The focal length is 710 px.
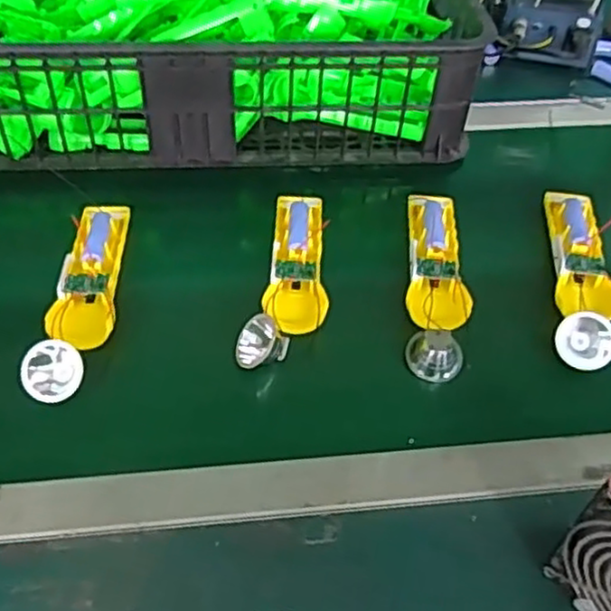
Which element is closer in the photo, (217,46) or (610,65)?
(217,46)

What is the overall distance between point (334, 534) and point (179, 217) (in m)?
0.398

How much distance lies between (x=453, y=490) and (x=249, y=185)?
0.390 metres

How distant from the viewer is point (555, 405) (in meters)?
0.612

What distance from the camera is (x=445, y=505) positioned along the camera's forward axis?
479 mm

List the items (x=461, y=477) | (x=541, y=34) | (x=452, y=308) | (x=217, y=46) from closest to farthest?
(x=461, y=477) → (x=452, y=308) → (x=217, y=46) → (x=541, y=34)

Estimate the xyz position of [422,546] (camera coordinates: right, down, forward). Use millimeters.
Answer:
(75, 155, 460)

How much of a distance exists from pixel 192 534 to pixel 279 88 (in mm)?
428

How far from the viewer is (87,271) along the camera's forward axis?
58.7cm

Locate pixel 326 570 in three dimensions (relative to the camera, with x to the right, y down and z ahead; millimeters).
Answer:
(13, 166, 447)

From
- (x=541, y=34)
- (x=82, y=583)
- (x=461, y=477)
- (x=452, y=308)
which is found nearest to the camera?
(x=82, y=583)

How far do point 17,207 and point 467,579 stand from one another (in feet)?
1.907

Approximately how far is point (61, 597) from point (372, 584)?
19.0cm

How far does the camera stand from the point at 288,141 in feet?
2.396

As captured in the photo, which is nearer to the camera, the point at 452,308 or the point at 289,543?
the point at 289,543

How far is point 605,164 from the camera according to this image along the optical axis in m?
0.850

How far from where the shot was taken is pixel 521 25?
848mm

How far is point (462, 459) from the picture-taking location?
1.653 ft

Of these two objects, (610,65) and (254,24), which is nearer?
(254,24)

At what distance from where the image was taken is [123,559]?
447 mm

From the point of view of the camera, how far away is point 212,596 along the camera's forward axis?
43.3 cm

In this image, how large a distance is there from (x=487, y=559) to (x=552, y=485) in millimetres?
74

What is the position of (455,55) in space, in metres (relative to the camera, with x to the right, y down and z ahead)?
(0.139, -0.231, 0.654)
